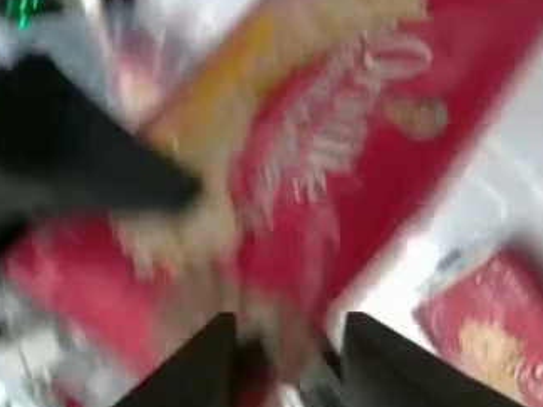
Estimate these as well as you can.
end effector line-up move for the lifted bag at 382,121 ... Right by 21 mm / up by 39 mm
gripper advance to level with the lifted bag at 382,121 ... 33 mm
